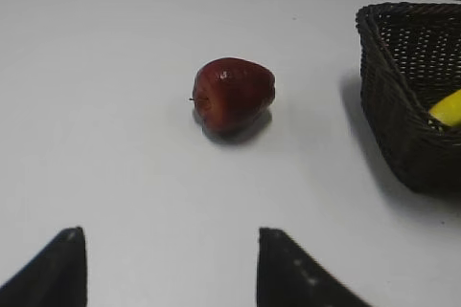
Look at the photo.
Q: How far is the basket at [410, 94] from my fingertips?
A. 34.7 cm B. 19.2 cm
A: A
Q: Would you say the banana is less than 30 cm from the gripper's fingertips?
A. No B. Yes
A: A
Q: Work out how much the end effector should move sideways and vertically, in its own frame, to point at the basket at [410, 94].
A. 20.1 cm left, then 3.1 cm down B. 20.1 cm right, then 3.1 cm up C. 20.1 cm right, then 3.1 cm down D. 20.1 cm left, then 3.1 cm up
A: C
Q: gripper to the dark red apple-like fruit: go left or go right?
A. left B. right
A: B
